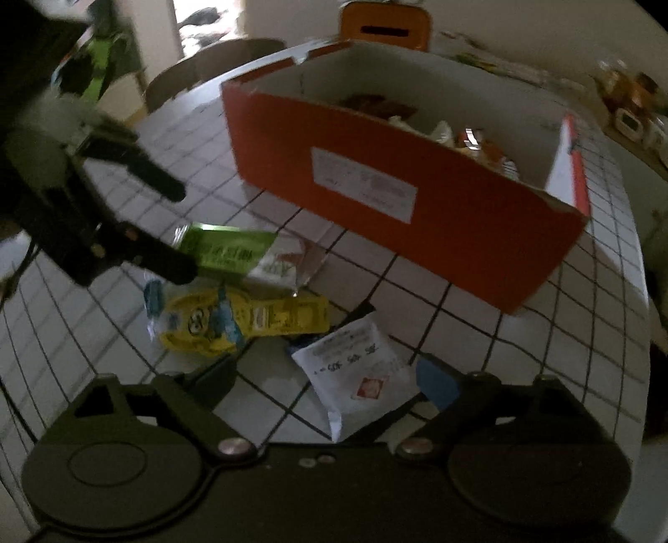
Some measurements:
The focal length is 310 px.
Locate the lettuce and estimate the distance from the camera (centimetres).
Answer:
I can't tell, because I don't see any lettuce.
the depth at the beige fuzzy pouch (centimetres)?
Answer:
No beige fuzzy pouch in view, so I can't say.
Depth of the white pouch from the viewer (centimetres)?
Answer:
17.0 centimetres from the camera.
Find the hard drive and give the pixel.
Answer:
This photo doesn't show any hard drive.
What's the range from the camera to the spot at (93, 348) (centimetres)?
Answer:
19.4 centimetres, roughly.
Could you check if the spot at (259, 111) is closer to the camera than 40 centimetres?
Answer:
Yes
